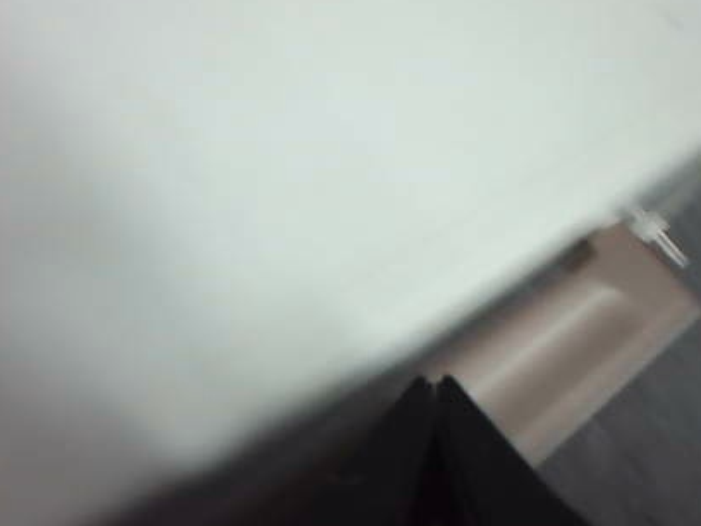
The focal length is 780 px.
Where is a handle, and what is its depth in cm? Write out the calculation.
Position in the image: (578, 346)
Opposite edges: (529, 300), (613, 394)
Span in pixels = sqrt((613 - 529)^2 + (394 - 300)^2) = 126 px
True span ≈ 2.2 cm
Distance = focal length * true span / span in pixels = 780 * 2.2 / 126 = 13.6 cm
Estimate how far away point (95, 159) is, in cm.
12.2
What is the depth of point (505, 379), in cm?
13.3
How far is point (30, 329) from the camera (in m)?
0.11
